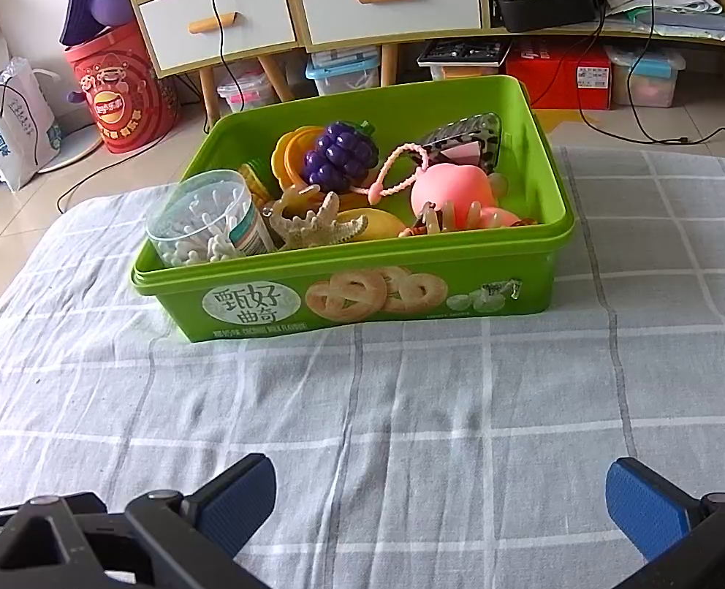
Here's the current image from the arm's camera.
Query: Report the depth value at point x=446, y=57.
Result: Roughly 108.5 centimeters.
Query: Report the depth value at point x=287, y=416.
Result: Roughly 29.1 centimeters.
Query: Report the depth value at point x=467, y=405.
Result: Roughly 27.1 centimeters.
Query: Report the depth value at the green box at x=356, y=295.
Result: Roughly 30.3 centimeters.
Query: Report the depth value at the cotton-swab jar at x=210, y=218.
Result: Roughly 30.4 centimeters.
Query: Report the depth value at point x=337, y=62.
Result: Roughly 116.4 centimeters.
